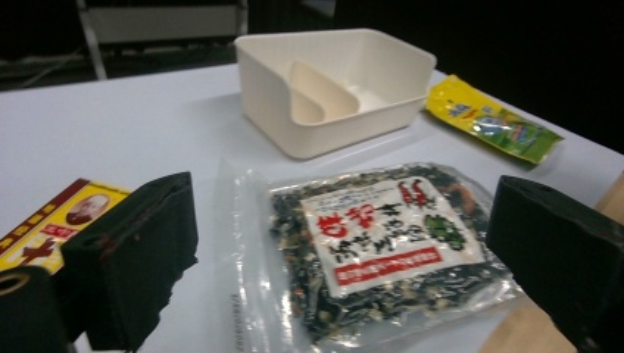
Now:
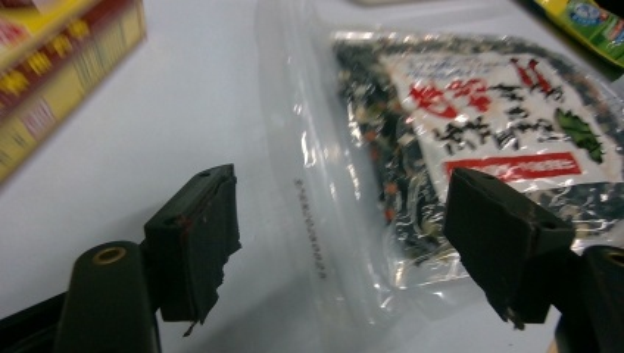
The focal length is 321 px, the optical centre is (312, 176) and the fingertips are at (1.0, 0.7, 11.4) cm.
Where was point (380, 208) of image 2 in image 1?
[292, 305]
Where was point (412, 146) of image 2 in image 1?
[314, 260]
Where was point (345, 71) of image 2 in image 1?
[276, 214]
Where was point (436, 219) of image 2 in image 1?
[328, 309]
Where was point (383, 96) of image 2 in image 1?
[298, 228]
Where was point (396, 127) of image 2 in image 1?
[304, 249]
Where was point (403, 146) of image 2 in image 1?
[308, 261]
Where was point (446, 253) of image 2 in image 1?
[336, 333]
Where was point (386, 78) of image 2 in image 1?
[302, 215]
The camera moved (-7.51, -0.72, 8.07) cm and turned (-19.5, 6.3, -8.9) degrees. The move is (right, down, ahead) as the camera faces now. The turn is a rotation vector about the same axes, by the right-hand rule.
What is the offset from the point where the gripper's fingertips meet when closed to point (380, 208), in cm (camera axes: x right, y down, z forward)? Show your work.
Same point in image 1: (292, 305)
Lens distortion: small
Corrected for the turn = (292, 305) rotated by (19.5, -6.3, 8.9) degrees = (248, 184)
Shift in x = 248 − 380 = -132 px
Pixels from centre = 248 − 312 = -64 px
Depth = (focal length × move right − pixels from centre × move ahead) ÷ shift = (321 × (-7.51) − (-64) × 8.07) ÷ (-132) = (-2410.71 − (-516.48)) ÷ (-132) = -1894.23 ÷ (-132) = 14.4 cm
Right of the camera = (x − centre x) × depth ÷ focal length = (380 − 312) × 14.4 ÷ 321 = 3.1 cm
Down from the camera = (y − centre y) × depth ÷ focal length = (208 − 176) × 14.4 ÷ 321 = 1.4 cm
Offset = (right, down, depth) − fingertips = (3.1, 1.4, 14.4) − (1.0, 0.7, 11.4) = (2.1, 0.7, 3.0) cm
Would the fingertips close on that exact spot? no
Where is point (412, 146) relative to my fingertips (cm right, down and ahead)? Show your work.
Same point in image 1: (314, 260)
Lens distortion: small
Corrected for the turn = (314, 260) rotated by (19.5, -6.3, 8.9) degrees = (274, 146)
Shift in x = 274 − 412 = -138 px
Pixels from centre = 274 − 312 = -38 px
Depth = (focal length × move right − pixels from centre × move ahead) ÷ shift = (321 × (-7.51) − (-38) × 8.07) ÷ (-138) = (-2410.71 − (-306.66)) ÷ (-138) = -2104.05 ÷ (-138) = 15.2 cm
Right of the camera = (x − centre x) × depth ÷ focal length = (412 − 312) × 15.2 ÷ 321 = 4.7 cm
Down from the camera = (y − centre y) × depth ÷ focal length = (146 − 176) × 15.2 ÷ 321 = -1.4 cm
Offset = (right, down, depth) − fingertips = (4.7, -1.4, 15.2) − (1.0, 0.7, 11.4) = (3.7, -2.1, 3.8) cm
Would the fingertips close on that exact spot? no
